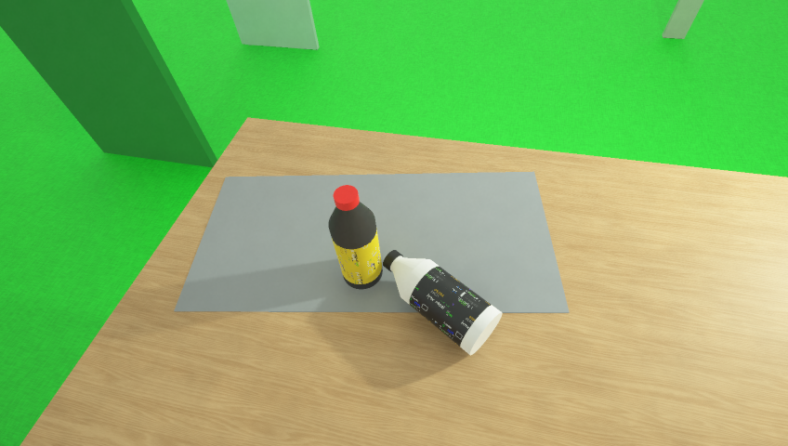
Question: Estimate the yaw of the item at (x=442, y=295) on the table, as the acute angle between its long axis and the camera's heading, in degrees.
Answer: About 42 deg.

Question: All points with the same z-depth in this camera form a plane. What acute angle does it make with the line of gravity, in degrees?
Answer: About 52 deg.

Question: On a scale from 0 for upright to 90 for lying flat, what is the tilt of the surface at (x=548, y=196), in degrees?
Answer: About 90 deg.

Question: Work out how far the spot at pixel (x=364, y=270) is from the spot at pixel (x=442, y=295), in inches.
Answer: About 4.6 in.

